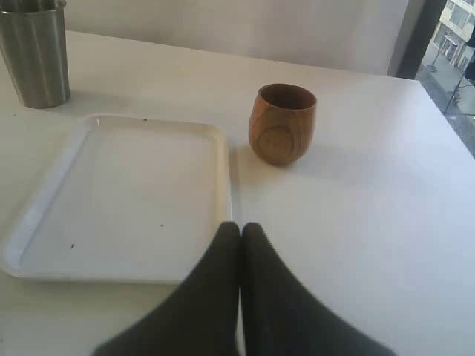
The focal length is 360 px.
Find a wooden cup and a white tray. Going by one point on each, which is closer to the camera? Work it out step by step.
Wooden cup: pixel (283, 116), depth ≈ 39.2 cm
White tray: pixel (130, 203), depth ≈ 35.6 cm
Comparison: 35.6 < 39.2
Answer: white tray
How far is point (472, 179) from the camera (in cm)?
45.1
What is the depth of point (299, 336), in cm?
6.1
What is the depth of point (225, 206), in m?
0.357
